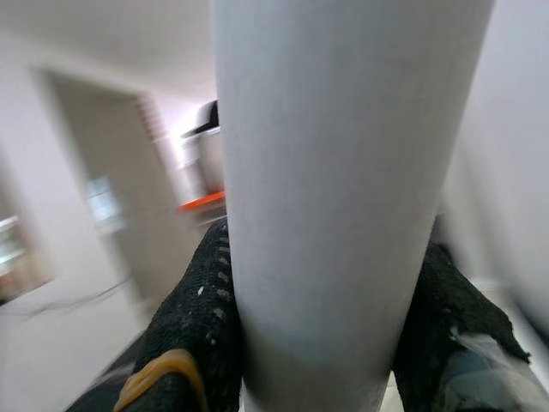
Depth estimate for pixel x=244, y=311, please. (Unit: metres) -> 0.061 m.
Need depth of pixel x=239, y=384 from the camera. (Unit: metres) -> Its depth is about 0.068 m.
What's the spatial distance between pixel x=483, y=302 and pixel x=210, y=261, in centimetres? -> I'd say 5.0 cm.
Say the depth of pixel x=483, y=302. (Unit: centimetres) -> 6.0 cm.
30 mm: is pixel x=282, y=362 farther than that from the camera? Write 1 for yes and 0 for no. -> 1
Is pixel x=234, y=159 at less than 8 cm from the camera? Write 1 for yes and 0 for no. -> 1
